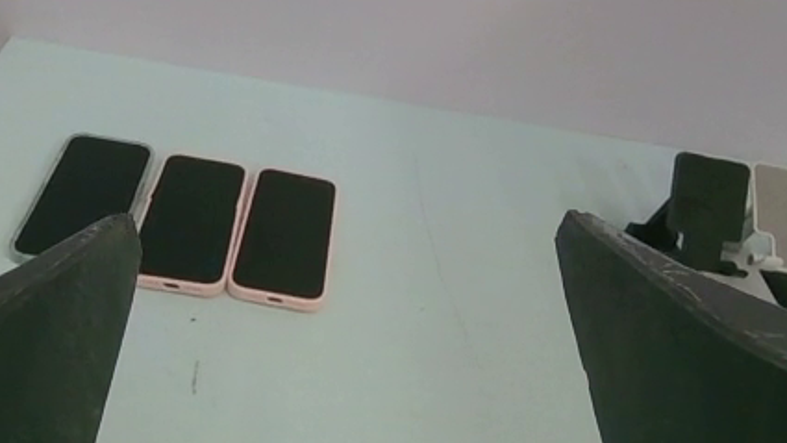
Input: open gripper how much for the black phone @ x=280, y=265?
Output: 71 mm
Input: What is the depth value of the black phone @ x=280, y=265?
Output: 558 mm
